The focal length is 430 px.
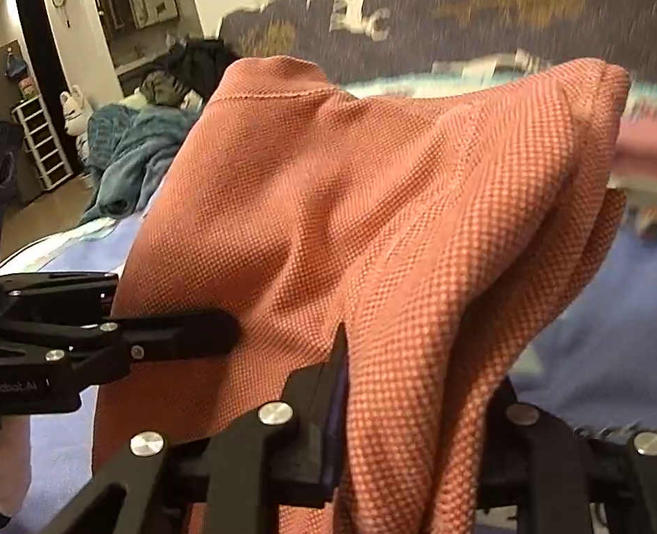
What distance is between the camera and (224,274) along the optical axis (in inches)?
6.32

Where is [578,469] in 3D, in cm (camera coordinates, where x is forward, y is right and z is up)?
(6.0, 4.2, -3.8)

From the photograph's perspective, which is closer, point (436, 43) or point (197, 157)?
point (197, 157)

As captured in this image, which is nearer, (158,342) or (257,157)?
(158,342)

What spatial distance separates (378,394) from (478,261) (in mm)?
33

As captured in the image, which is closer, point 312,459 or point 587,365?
point 312,459

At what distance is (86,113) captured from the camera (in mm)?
2741

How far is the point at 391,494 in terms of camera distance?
7.5cm

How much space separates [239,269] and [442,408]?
100 mm

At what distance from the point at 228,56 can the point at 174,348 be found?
4.735 feet

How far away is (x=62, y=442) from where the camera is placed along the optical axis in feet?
0.955

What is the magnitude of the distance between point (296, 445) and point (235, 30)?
1.752 metres

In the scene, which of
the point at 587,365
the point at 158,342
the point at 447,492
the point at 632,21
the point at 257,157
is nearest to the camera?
the point at 447,492

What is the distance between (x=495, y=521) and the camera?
173 millimetres

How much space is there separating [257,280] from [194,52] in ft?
4.845

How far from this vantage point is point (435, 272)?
3.26 inches

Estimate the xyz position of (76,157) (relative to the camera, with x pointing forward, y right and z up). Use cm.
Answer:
(365.7, -258.2, 100.1)

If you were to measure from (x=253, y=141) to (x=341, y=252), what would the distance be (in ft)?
0.209

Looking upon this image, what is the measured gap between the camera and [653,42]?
693 millimetres

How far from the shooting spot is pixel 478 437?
0.076m

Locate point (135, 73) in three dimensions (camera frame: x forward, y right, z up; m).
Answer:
(2.757, -1.518, 1.396)

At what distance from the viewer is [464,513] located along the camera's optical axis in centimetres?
7.0

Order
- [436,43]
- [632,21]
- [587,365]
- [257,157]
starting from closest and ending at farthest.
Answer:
[257,157], [587,365], [632,21], [436,43]
